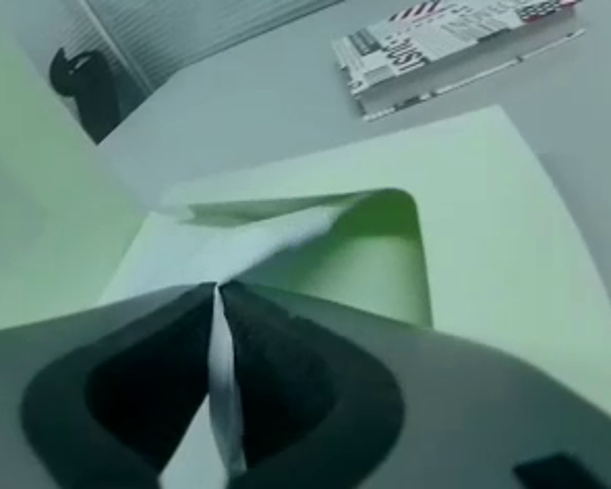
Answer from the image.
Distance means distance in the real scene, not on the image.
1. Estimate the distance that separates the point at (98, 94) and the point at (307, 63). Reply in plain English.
My estimate is 75.9 cm.
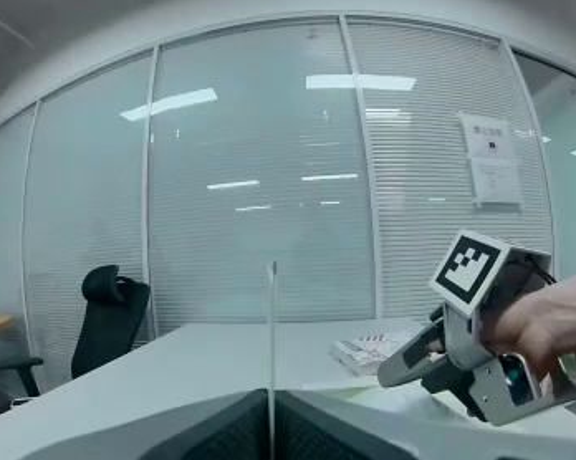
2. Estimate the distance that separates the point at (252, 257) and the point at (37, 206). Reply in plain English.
My estimate is 152.3 cm.
